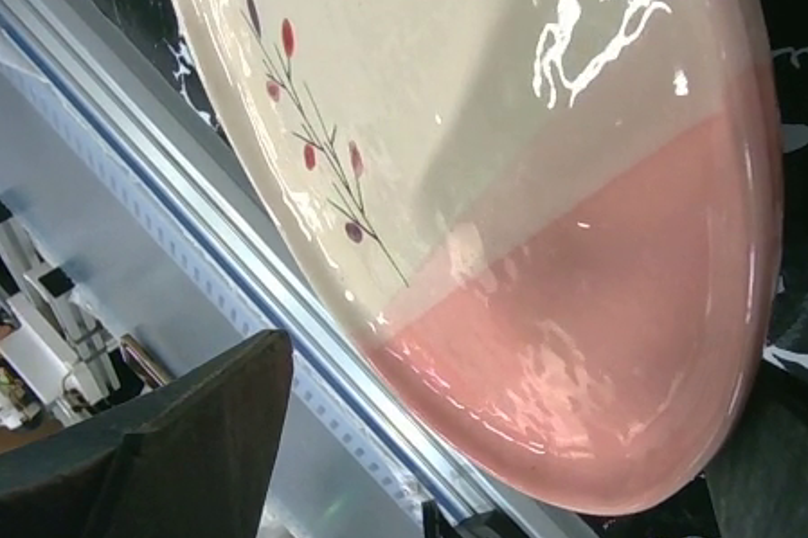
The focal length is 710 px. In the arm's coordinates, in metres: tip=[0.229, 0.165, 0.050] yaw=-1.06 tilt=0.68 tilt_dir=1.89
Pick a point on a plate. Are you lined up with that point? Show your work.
Plate: pixel (475, 35)
Where the gripper would land if it went straight down: (534, 297)
Error right in the picture ≈ -0.025 m
Error up in the picture ≈ 0.052 m
Picture right, in the arm's axes = (cos(yaw), sin(yaw)) = (cos(-1.06), sin(-1.06)) = (0.489, -0.872)
Picture up, in the arm's axes = (-sin(yaw), cos(yaw)) = (0.872, 0.489)
Move = error right × picture right + error up × picture up = -0.025 × (0.489, -0.872) + 0.052 × (0.872, 0.489) = (0.033, 0.047) m
Goal = tip + move = (0.229, 0.165) + (0.033, 0.047) = (0.262, 0.212) m
Distance to move = √(0.033² + 0.047²) = 0.057 m
Lined up (within 0.02 m)? 0.057 ≥ 0.02, so no
